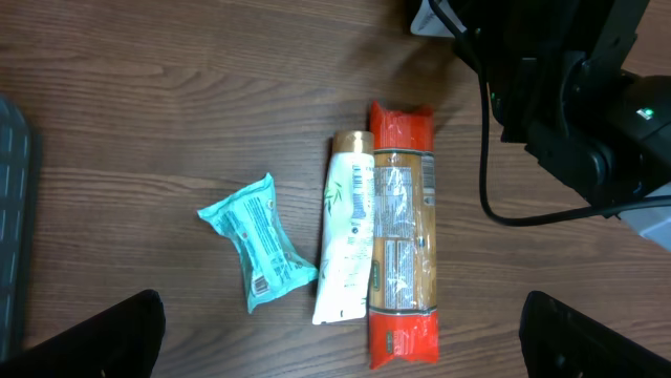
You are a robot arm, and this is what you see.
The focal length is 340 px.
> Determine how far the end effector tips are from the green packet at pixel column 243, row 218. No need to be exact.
About 11 inches
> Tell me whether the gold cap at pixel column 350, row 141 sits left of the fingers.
No
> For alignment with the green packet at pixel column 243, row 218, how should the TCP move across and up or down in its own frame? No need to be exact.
4 inches to the left / 4 inches down
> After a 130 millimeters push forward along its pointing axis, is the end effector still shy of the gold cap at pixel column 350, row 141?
Yes
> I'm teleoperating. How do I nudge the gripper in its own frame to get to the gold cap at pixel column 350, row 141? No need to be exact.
1 inch to the right / 2 inches down / 11 inches forward
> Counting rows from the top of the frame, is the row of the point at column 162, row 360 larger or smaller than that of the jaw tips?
Larger
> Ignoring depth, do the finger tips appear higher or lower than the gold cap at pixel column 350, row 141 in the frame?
Lower
